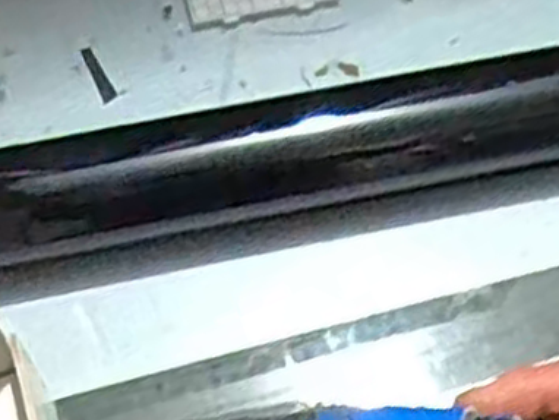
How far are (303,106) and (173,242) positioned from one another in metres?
0.18

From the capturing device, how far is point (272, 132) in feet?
3.14

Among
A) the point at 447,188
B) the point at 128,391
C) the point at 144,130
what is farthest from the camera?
the point at 447,188

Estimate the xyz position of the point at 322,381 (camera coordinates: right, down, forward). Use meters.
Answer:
(0.035, 0.139, 0.823)

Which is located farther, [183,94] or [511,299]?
[183,94]

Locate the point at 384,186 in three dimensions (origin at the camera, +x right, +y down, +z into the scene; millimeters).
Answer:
(103, -23, 1007)

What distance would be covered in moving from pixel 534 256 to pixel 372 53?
250 millimetres

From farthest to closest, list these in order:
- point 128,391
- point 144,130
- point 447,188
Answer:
point 447,188 → point 144,130 → point 128,391

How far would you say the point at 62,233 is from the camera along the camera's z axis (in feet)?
3.01

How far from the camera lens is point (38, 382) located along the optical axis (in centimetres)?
77.8

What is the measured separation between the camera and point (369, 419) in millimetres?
321

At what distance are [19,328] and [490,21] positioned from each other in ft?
1.77

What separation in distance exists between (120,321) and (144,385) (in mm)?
61

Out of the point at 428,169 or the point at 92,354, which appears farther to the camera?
the point at 428,169

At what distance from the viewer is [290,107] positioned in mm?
958

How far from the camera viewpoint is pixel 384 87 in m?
0.98

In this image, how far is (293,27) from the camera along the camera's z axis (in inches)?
38.47

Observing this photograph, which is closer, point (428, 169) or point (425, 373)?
point (425, 373)

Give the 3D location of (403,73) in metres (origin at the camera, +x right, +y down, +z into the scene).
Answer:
(0.118, -0.130, 0.980)

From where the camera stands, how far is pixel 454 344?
2.751ft

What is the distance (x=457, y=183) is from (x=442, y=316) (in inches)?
8.72

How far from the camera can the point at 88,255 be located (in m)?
0.93

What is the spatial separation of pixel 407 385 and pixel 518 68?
0.37 metres
